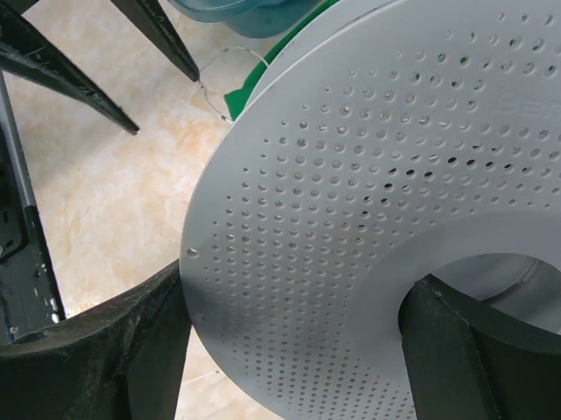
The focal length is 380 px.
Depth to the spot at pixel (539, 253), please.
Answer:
about 3.9 inches
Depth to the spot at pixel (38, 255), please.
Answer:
about 17.9 inches
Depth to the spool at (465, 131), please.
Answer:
about 3.3 inches
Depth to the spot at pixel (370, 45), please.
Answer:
about 3.0 inches
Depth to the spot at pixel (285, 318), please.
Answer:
about 4.6 inches
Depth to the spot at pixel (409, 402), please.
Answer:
about 5.3 inches
